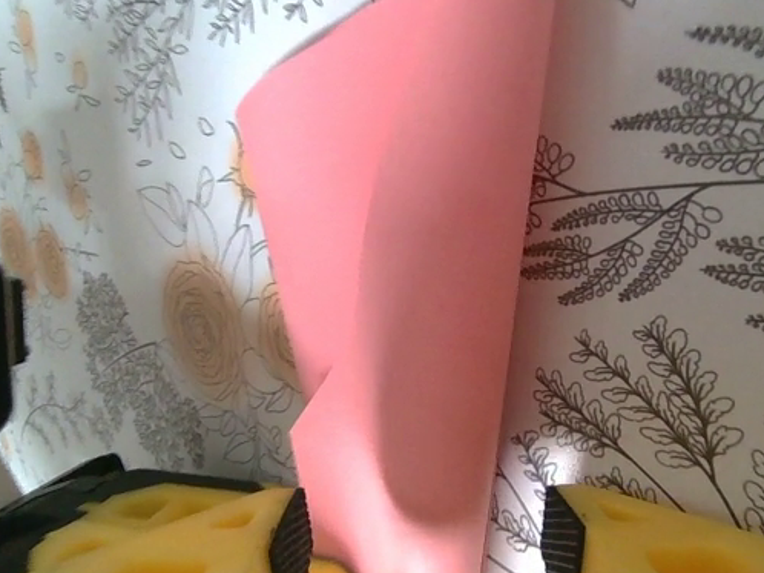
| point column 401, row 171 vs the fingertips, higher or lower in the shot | higher |
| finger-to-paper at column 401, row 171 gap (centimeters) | 5.4 |
